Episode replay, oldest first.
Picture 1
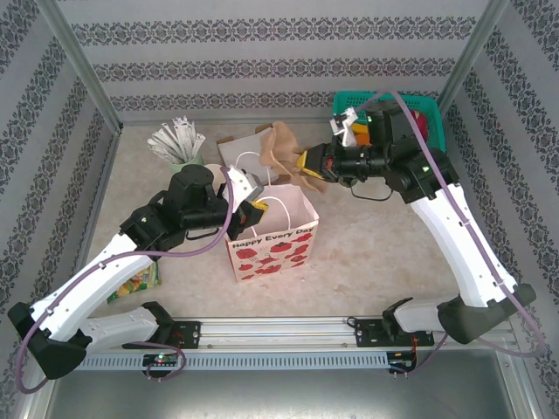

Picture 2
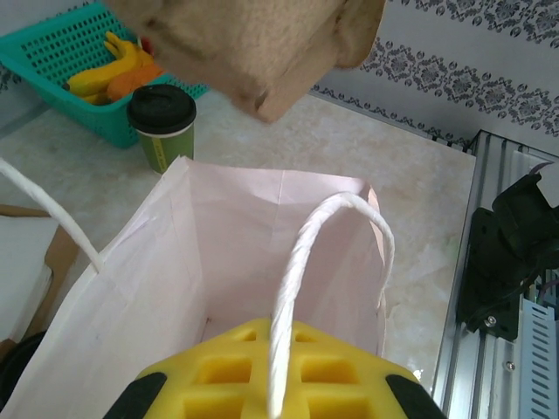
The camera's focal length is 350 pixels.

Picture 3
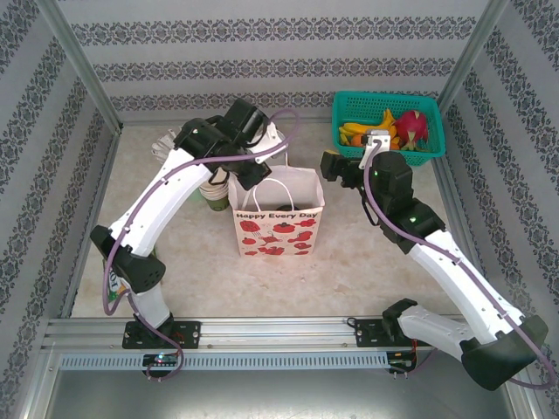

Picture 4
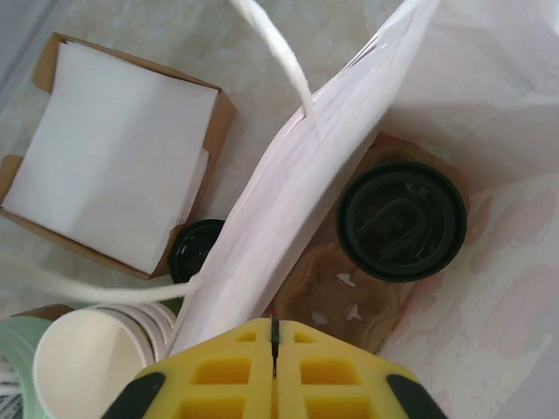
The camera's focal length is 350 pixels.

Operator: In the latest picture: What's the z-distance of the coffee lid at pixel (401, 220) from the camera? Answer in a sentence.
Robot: I'd estimate 9.5 inches.
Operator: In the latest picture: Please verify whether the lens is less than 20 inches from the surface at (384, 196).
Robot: yep
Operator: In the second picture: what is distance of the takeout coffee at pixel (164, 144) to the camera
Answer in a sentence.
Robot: The camera is 17.7 inches from the takeout coffee at pixel (164, 144).
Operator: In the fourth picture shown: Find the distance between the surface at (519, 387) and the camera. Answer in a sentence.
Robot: The depth is 5.8 inches.
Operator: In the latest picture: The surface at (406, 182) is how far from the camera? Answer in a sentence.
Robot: The surface at (406, 182) sits about 9.4 inches away.
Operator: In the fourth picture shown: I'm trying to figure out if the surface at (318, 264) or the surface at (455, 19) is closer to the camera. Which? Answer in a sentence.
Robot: The surface at (455, 19) sits closer.
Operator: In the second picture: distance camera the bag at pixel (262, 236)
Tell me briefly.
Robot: 9.3 inches.
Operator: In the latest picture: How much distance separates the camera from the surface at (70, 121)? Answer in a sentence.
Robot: I'd say 15.0 inches.
